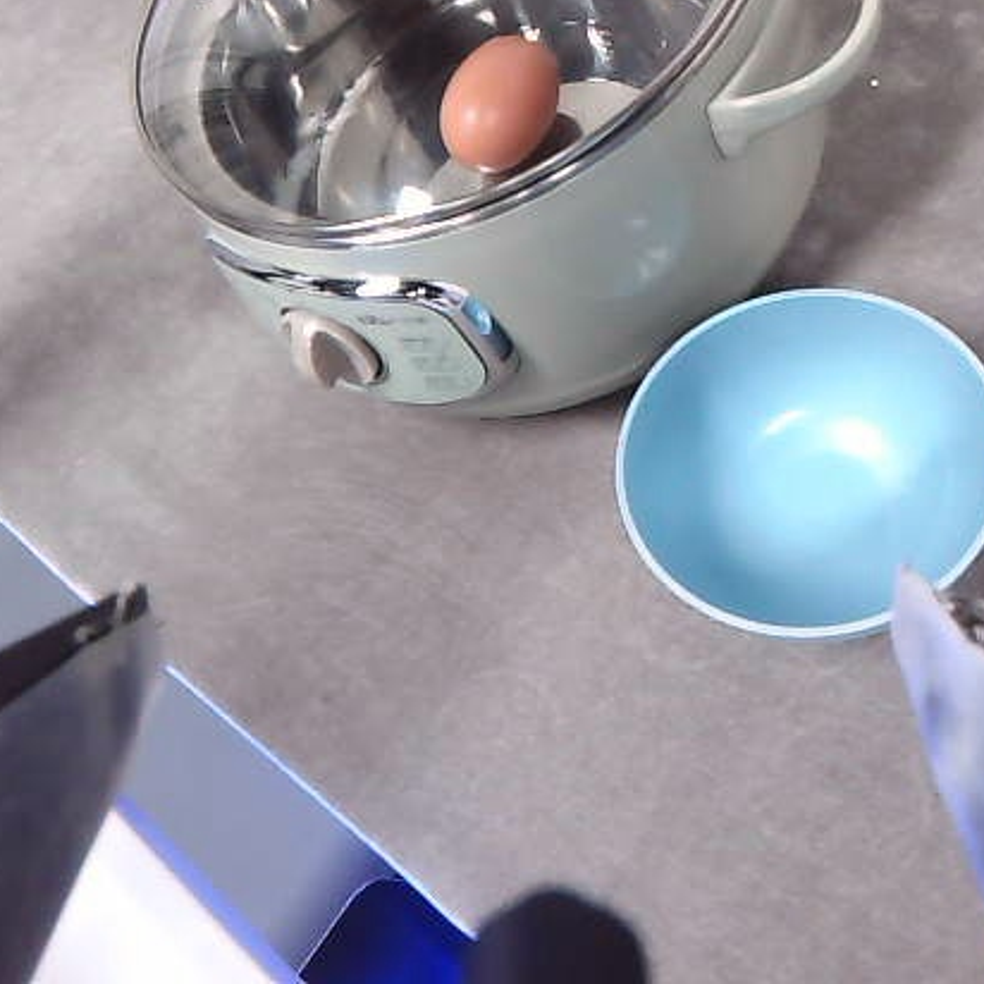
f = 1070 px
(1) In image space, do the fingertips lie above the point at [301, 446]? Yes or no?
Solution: No
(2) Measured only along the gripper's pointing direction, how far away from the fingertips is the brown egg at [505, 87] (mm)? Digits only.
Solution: 317
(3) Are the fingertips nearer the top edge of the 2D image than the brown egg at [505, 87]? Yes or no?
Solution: No
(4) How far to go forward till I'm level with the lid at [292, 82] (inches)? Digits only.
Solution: 14.3
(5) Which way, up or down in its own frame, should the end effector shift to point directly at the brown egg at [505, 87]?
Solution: up
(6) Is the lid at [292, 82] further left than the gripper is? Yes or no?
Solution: Yes
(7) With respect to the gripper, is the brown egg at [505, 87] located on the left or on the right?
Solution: left
